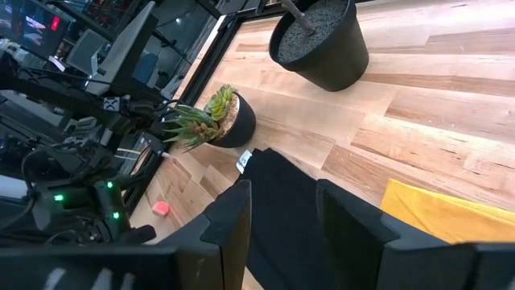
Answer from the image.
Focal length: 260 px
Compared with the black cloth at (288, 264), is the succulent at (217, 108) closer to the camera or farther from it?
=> Farther.
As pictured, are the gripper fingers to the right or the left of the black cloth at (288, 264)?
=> Left.
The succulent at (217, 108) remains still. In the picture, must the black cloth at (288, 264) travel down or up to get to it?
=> Up.
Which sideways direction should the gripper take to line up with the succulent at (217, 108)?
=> Left.
